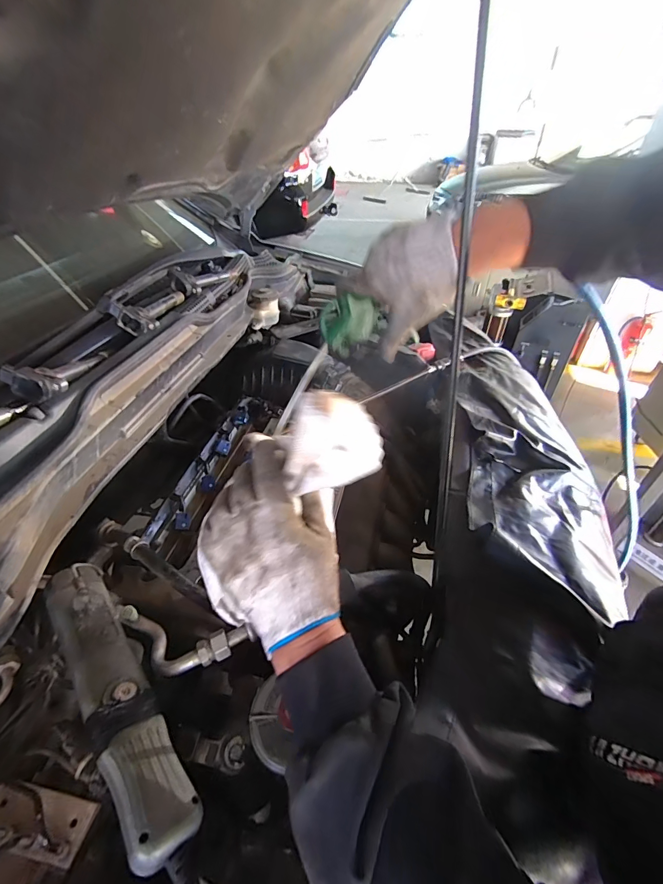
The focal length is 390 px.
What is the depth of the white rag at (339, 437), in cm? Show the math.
Edges: (332, 391), (332, 489)
True size ≈ 9.0 cm
Size in pixels = 489 - 391 = 98 px
Depth = focal length × true size / size in pixels = 390 × 9.0 / 98 = 35.8 cm
